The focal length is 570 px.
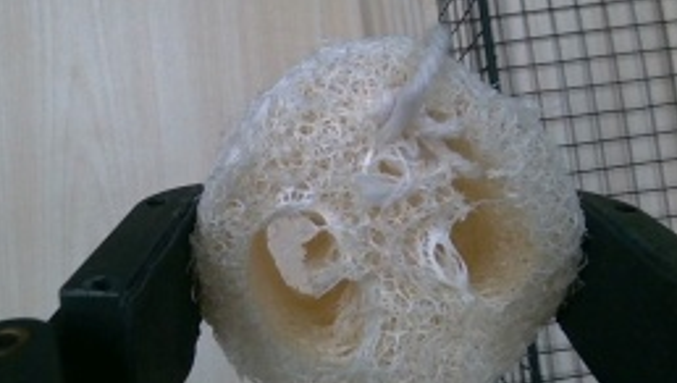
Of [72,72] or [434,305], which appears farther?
[72,72]

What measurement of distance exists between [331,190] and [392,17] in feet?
0.71

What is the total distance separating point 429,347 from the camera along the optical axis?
76mm

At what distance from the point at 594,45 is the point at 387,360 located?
0.803ft

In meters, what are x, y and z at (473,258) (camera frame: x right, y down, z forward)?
(0.019, 0.009, 0.079)

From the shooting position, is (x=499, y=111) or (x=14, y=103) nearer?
(x=499, y=111)

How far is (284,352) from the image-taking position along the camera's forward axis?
76mm

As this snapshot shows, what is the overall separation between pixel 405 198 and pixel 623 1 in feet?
0.83

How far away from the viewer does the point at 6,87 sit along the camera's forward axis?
0.27 metres

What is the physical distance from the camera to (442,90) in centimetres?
7.0

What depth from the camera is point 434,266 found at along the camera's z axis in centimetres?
7.4

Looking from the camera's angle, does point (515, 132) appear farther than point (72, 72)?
No

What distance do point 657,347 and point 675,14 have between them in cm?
25.7

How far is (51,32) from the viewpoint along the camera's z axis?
0.878 ft

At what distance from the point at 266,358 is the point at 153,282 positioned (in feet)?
0.06

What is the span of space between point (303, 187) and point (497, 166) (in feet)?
0.08

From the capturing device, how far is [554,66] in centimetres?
27.1

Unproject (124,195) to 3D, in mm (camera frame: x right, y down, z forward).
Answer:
(-100, 2, 264)

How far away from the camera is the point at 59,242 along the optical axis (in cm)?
26.2

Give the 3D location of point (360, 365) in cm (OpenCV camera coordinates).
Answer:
(0.3, 2.3, 7.5)

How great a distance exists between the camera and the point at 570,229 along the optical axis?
0.08 m
